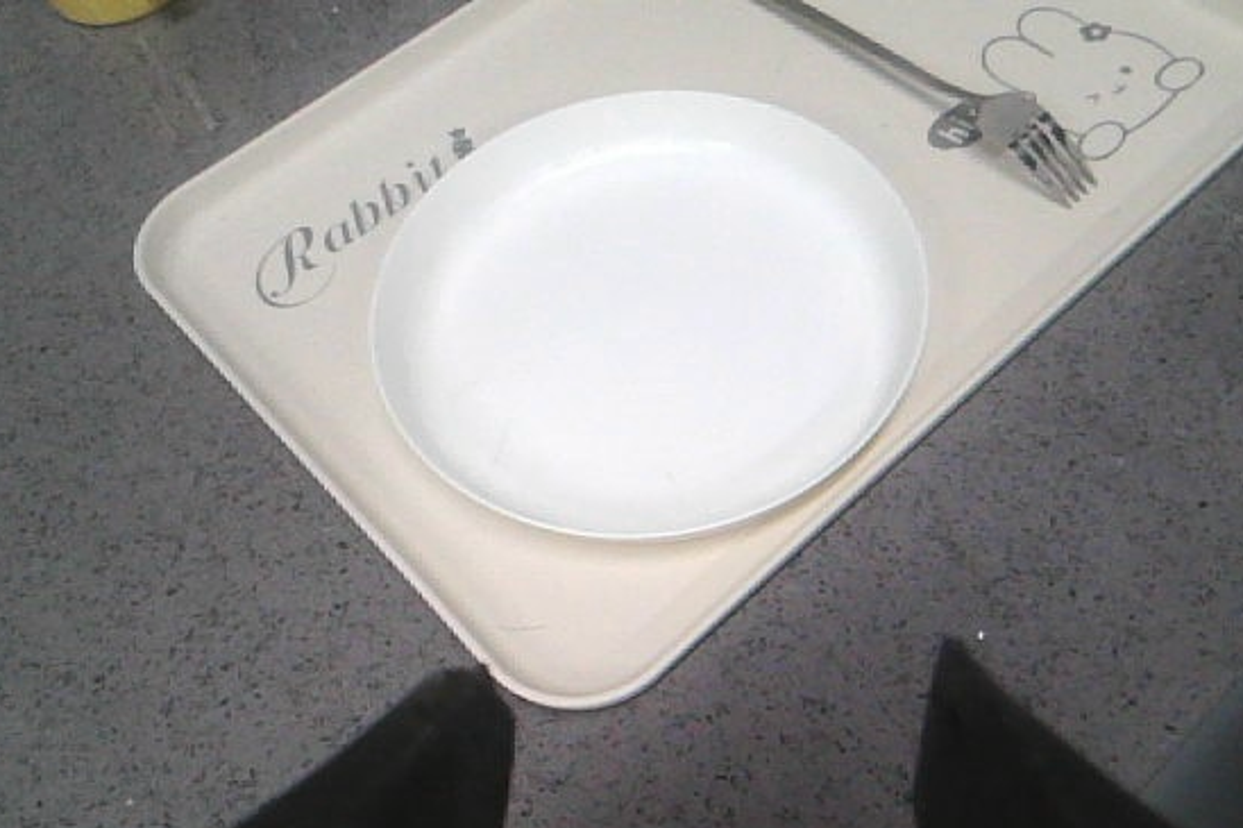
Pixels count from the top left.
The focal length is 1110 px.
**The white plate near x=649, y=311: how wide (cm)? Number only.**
18.3

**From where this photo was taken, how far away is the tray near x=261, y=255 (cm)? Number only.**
41.2

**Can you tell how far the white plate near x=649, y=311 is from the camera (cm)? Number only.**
38.4

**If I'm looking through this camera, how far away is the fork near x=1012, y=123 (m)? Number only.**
0.416

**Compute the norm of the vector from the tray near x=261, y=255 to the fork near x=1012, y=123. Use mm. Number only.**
282

